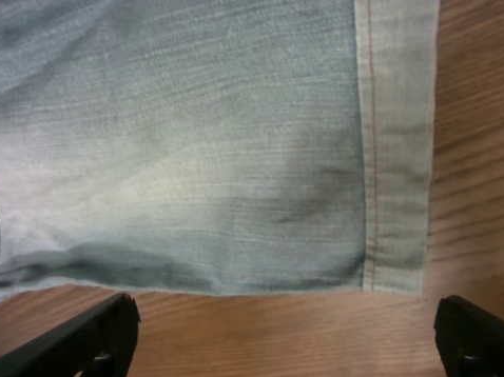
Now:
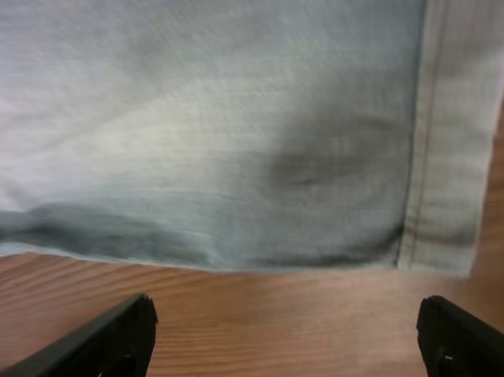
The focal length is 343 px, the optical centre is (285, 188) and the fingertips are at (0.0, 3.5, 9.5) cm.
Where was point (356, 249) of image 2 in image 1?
[329, 274]
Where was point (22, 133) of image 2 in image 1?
[63, 191]
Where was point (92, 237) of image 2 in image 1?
[118, 269]
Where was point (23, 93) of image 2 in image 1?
[63, 163]
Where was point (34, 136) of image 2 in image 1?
[71, 193]
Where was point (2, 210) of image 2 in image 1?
[48, 249]
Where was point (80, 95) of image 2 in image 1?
[105, 162]
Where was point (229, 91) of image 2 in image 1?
[218, 151]
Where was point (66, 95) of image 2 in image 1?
[94, 163]
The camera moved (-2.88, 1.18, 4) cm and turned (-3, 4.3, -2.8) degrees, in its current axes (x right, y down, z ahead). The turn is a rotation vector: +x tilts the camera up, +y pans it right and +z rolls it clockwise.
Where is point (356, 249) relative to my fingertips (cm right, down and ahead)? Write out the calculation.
Same point in image 1: (329, 274)
Lens distortion: small
Corrected for the turn = (329, 274) rotated by (3, -4.3, 2.8) degrees = (299, 256)
Parallax in x = 299 - 356 = -57 px
Pixels from centre = 299 - 285 = 14 px
Depth = (focal length · move right - pixels from centre · move ahead) / parallax = (343 · (-2.88) - 14 · 4) / (-57) = (-987.84 - 56) / (-57) = -1043.84 / (-57) = 18.3 cm
Right of the camera = (x - centre x) · depth / focal length = (356 - 285) · 18.3 / 343 = 3.8 cm
Down from the camera = (y - centre y) · depth / focal length = (249 - 188) · 18.3 / 343 = 3.3 cm
From the fingertips = (right, down, depth) - fingertips = (3.8, 3.3, 18.3) - (0.0, 3.5, 9.5) = (3.8, -0.2, 8.8) cm
Between the fingers? no
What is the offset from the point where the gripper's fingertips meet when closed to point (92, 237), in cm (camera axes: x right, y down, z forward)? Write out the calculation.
Same point in image 1: (118, 269)
Lens distortion: small
Corrected for the turn = (118, 269) rotated by (3, -4.3, 2.8) degrees = (83, 244)
Parallax in x = 83 - 92 = -9 px, too small to triangulate
Depth ≈ 22.1 cm
Right of the camera ≈ -12.6 cm
Down from the camera ≈ 3.2 cm
From the fingertips = (right, down, depth) - fingertips = (-12.6, 3.2, 22.1) - (0.0, 3.5, 9.5) = (-12.6, -0.3, 12.6) cm
Between the fingers? no
